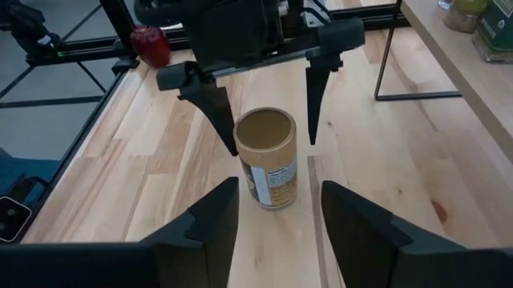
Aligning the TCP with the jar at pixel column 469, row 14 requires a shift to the right.
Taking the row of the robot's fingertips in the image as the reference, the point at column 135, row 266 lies below it.
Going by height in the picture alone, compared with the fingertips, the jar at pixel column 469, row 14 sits higher.
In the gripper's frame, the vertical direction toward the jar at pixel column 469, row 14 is up.
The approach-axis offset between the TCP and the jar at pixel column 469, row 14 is 0.16 m.
